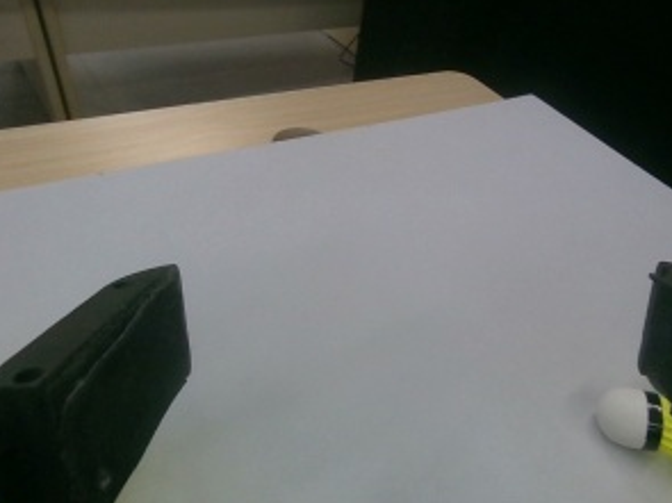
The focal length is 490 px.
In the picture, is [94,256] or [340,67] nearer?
[94,256]

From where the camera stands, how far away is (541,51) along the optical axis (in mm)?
762

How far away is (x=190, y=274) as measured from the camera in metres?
0.26

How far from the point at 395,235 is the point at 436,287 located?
4.6cm

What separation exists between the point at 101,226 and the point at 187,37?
1.29 meters

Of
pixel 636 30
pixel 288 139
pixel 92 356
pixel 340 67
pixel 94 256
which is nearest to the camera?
pixel 92 356

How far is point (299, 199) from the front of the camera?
0.32m

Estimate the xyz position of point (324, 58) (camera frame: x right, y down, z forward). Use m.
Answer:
(-0.041, -0.723, 1.842)

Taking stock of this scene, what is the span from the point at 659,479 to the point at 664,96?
1.840 feet

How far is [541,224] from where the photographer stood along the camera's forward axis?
33.7 centimetres

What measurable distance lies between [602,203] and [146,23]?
1307 mm

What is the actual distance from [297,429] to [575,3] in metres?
0.74

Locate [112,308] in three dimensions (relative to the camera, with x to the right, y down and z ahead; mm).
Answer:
(-32, 8, 72)

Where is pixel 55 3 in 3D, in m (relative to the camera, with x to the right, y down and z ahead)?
(-0.651, -0.579, 1.176)

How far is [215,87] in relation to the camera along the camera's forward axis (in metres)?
1.57

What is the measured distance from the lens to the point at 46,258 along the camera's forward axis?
259mm

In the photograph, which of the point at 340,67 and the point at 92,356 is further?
the point at 340,67

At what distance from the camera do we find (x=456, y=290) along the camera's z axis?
0.922 ft

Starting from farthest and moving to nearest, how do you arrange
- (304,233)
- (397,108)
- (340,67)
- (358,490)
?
(340,67) → (397,108) → (304,233) → (358,490)

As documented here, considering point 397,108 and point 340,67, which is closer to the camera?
point 397,108

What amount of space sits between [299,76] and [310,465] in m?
1.67

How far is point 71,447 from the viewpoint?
0.06m

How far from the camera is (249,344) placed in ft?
0.78
